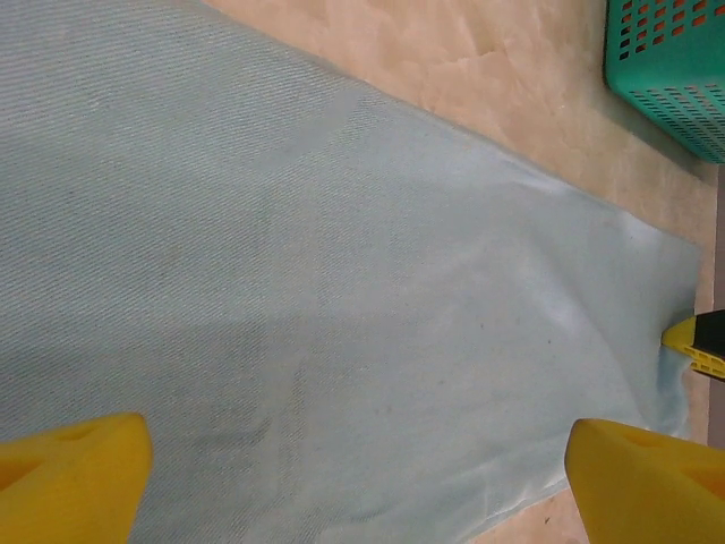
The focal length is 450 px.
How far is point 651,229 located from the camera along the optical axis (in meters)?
0.448

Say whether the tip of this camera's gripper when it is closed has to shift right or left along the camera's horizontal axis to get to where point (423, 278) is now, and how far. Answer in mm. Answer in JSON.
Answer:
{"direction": "right", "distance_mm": 37}

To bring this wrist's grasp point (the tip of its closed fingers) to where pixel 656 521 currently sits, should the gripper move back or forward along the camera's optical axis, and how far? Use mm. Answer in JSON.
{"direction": "back", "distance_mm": 25}

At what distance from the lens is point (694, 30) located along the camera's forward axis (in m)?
0.308

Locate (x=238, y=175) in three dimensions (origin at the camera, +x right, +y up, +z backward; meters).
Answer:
(-0.049, 0.042, -0.186)

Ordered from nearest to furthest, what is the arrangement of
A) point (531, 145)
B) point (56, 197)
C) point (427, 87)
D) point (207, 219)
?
point (56, 197) < point (207, 219) < point (427, 87) < point (531, 145)

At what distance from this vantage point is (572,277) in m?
0.353

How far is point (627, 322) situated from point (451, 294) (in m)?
0.250

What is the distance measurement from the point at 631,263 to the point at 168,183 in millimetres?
419

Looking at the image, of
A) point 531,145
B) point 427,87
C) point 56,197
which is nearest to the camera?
point 56,197

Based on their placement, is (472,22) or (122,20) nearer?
(122,20)

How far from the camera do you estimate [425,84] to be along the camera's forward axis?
25.1cm

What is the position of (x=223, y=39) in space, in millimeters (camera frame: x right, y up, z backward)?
(-54, 97, -181)

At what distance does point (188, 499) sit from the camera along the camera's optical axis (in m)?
0.175

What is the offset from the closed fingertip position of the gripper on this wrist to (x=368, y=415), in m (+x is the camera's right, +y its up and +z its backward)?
(0.006, -0.038, -0.136)

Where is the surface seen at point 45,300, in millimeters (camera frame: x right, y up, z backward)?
(-102, -8, -146)

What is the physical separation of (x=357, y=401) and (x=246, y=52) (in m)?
0.169

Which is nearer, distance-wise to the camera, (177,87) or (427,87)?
(177,87)

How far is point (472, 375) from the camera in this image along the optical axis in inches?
11.01

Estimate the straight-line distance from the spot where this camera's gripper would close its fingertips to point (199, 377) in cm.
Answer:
10.4

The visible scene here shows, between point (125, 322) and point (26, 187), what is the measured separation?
0.177 feet

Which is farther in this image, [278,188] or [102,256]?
[278,188]

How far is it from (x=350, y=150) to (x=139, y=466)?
0.169 m

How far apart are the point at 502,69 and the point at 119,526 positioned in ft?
1.030

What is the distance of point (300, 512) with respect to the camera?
0.675 ft

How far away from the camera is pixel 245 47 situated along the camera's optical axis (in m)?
0.186

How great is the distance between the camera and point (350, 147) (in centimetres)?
22.0
